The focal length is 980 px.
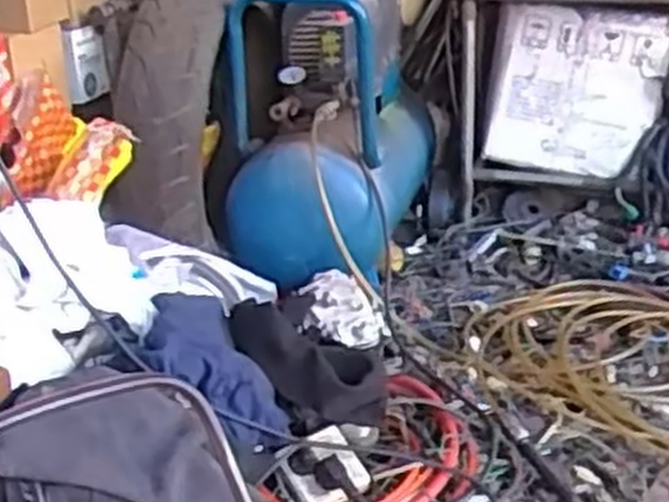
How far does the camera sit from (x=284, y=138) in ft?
5.254

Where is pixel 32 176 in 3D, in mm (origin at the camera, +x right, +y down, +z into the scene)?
(-411, -101, 1334)

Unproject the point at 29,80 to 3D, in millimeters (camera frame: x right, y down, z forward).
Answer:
(-428, -239, 1379)

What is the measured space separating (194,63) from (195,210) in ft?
0.721

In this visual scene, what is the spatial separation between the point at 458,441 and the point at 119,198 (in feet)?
2.106

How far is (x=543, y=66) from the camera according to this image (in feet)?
5.851

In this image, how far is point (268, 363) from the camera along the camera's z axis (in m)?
1.243

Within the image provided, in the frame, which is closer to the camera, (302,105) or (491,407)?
(491,407)

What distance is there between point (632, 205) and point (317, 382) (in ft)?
2.800

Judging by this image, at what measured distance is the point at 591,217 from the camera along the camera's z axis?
182.2cm

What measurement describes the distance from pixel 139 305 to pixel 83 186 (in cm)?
17.6

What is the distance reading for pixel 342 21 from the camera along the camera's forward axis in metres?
1.556

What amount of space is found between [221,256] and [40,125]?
0.346m

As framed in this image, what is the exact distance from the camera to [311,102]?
1.595 meters

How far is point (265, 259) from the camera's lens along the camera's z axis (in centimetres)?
158.4

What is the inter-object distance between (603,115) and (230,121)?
680 millimetres

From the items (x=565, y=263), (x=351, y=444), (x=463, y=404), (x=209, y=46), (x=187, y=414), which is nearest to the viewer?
(x=187, y=414)

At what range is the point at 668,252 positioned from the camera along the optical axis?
171.7cm

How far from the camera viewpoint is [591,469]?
124.7 centimetres

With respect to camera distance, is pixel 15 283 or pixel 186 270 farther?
pixel 186 270

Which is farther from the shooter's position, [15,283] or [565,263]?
[565,263]

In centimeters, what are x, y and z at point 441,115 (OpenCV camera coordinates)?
(23.5, -29.8, 217.2)

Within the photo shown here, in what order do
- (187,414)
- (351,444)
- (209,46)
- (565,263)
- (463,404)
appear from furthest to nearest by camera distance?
(565,263) → (209,46) → (463,404) → (351,444) → (187,414)
